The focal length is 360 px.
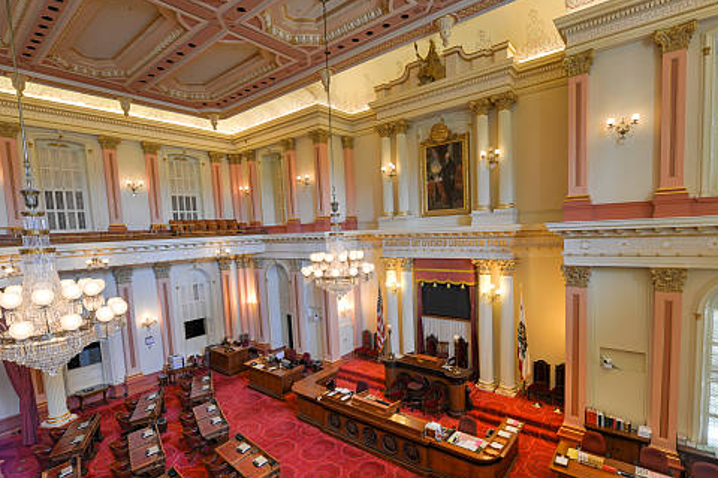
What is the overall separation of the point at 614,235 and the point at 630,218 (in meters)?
0.39

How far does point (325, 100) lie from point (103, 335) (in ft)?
32.8

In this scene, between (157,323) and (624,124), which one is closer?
(624,124)

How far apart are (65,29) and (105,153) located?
717 cm

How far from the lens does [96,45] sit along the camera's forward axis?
6560 millimetres

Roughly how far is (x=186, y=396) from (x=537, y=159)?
36.7 ft

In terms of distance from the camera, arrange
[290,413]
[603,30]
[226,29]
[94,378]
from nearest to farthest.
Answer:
[226,29] < [603,30] < [290,413] < [94,378]

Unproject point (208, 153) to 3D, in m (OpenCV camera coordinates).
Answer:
(-5.81, -3.27, 14.75)

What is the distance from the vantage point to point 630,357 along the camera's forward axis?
267 inches

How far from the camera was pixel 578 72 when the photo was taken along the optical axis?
7.12 m

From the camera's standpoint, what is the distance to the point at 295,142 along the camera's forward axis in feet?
43.3

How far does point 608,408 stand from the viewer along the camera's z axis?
6.96 m

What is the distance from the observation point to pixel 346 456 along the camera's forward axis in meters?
7.52

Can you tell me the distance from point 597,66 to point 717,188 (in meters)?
3.07

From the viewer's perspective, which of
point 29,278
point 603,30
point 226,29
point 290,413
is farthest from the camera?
point 290,413

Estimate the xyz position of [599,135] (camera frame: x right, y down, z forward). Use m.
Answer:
(4.65, -1.98, 6.98)

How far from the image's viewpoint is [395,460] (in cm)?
715

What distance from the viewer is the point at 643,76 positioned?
6.57 m

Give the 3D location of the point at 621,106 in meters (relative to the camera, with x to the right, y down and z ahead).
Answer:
(4.94, -2.46, 6.80)

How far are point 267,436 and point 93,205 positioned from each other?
9153mm

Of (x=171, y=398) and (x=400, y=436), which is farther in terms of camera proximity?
(x=171, y=398)

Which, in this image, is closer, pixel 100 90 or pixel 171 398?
pixel 100 90

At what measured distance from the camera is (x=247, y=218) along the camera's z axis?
50.0 ft
